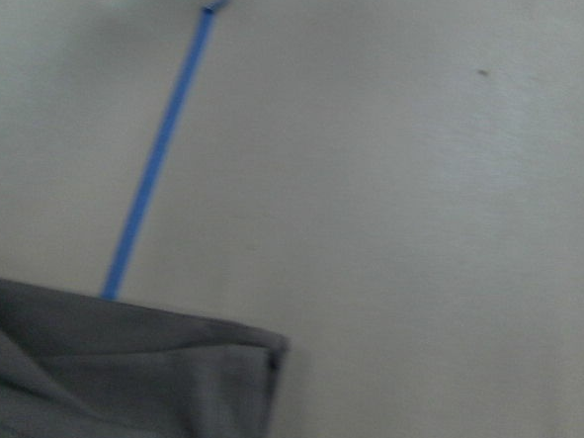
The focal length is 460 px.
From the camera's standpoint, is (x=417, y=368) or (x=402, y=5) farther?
(x=402, y=5)

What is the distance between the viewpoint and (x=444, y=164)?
0.272m

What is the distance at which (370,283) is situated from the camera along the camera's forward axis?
10.03 inches

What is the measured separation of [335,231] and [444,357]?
90 mm

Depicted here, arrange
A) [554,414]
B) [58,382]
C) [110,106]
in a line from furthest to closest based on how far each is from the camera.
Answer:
[110,106]
[58,382]
[554,414]

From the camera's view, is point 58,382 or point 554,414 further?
point 58,382

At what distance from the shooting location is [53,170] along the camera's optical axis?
0.971ft

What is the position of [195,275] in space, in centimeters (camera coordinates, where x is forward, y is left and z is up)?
(26.6, 5.6, -3.3)

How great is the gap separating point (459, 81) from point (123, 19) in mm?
236

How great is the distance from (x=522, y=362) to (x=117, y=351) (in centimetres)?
21.8

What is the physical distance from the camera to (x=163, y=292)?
0.265 metres

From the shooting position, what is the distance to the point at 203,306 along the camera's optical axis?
10.24 inches

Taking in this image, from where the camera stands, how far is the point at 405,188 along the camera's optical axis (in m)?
0.270

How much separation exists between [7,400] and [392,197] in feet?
0.801

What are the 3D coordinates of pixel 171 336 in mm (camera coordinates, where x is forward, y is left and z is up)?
(256, 67, -66)

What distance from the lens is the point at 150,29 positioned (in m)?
0.322

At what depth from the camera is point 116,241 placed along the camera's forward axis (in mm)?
277

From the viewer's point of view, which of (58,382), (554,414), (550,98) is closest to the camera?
(554,414)

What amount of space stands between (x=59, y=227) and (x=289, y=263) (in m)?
0.143

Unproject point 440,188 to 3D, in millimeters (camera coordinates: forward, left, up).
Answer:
(267, -87, 18)

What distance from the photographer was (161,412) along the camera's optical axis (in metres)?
0.244

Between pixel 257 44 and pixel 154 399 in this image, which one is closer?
pixel 154 399

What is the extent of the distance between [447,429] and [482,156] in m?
0.154
